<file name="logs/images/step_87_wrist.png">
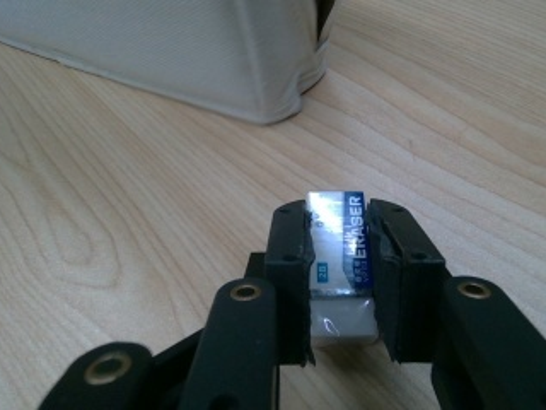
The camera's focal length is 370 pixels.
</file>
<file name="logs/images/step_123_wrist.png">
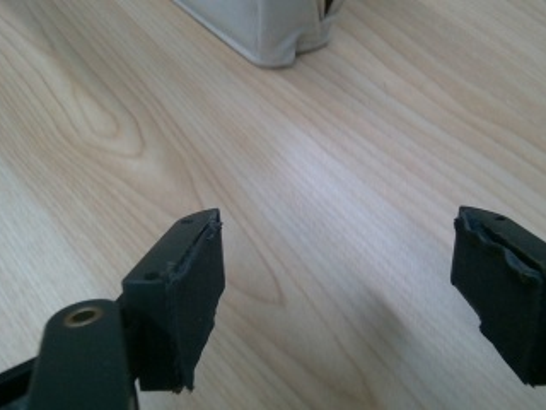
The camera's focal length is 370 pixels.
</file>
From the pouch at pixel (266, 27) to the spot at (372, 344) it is 0.125m.
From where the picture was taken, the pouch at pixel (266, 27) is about 0.149m away.
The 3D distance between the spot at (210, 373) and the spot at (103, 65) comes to 0.131m.
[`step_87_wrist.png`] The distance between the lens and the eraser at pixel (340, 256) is 0.085m.
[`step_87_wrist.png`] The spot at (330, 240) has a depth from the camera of 0.087m.
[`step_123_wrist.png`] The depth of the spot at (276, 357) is 0.113m.
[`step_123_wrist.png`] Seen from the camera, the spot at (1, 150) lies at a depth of 0.142m.
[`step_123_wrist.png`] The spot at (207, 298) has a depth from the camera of 0.083m.
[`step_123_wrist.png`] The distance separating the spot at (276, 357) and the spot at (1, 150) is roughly 0.122m.
